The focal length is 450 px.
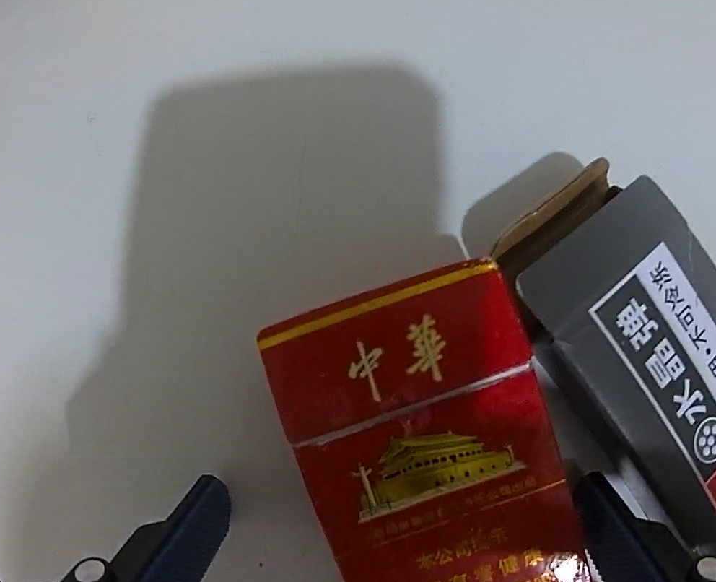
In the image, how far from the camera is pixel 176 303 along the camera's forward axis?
0.399ft

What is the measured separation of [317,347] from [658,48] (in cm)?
16.7

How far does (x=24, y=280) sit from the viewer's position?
130mm

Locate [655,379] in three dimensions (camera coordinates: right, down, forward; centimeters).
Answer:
(6.6, 1.8, 8.1)

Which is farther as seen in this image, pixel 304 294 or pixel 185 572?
pixel 304 294

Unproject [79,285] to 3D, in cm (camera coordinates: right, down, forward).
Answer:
(-9.3, -0.5, 12.7)

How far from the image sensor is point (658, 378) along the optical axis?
0.08 meters

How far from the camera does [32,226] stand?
13.4cm

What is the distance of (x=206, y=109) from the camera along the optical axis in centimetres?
13.3

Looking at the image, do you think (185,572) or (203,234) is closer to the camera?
(185,572)

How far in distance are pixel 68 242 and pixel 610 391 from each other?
168mm

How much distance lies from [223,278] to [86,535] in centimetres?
10.1

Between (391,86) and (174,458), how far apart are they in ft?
0.42

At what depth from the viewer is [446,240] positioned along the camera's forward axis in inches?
4.62

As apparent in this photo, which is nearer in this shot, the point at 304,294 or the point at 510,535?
the point at 510,535

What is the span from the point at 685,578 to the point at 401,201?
113 mm

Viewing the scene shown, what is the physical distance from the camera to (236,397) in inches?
4.54

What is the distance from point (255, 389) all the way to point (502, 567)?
0.253 feet

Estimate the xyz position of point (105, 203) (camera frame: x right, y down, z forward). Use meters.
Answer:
(-0.086, -0.032, 0.131)

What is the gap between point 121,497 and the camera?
0.373 feet

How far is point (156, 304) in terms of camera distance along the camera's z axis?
122mm
